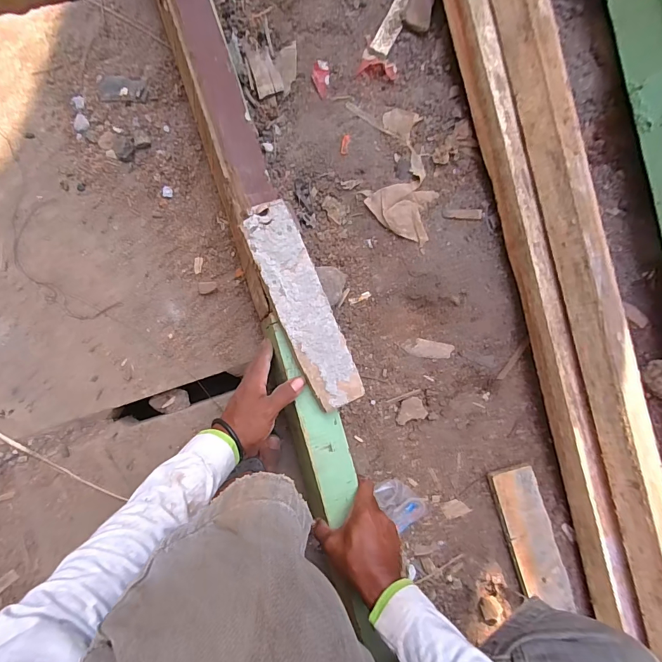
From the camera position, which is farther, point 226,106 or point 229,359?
point 229,359

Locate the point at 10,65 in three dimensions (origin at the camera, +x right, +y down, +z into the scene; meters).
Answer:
(-0.471, -0.382, 0.544)

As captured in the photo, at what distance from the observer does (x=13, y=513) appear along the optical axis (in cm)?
47.8

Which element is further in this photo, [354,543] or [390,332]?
[390,332]

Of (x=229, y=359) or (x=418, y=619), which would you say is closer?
(x=418, y=619)

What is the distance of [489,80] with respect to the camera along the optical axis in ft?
1.91

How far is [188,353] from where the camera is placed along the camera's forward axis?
0.55 metres

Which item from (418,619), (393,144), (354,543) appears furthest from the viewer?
(393,144)

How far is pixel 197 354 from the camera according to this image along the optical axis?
0.56 meters

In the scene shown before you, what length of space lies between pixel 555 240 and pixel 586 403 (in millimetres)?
230

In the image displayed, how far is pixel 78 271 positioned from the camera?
1.733 feet

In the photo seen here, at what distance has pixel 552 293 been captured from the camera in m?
0.58

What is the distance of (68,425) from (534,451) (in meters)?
0.72

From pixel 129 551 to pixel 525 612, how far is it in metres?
0.47

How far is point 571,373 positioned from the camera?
57.6 cm

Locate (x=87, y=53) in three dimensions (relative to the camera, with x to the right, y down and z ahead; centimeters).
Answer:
(-36.9, -40.9, 57.5)

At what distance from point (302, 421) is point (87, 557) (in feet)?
0.88

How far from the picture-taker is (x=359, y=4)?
0.64 metres

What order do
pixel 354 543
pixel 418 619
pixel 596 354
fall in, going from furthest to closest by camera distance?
pixel 596 354 → pixel 354 543 → pixel 418 619

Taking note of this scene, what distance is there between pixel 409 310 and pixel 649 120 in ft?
1.34

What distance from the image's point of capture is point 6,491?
18.78 inches

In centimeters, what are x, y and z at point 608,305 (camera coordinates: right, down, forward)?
(36.0, -2.7, 56.0)

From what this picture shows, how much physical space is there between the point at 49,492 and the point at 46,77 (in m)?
0.61
